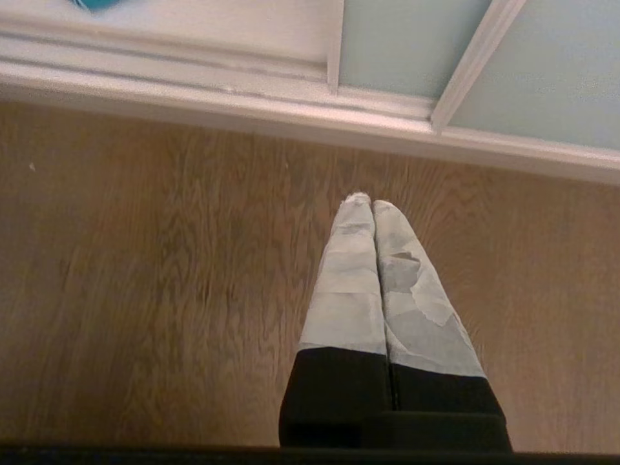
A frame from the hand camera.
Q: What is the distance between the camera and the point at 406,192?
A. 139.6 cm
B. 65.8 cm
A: B
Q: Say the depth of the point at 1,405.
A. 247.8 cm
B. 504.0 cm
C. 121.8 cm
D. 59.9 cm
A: D
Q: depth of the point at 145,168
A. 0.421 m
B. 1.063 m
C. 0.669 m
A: C
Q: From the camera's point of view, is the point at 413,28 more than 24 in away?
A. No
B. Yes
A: A
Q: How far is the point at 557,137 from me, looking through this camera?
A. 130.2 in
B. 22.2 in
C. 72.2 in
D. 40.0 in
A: B
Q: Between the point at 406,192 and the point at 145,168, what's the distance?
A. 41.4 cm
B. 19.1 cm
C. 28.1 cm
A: A
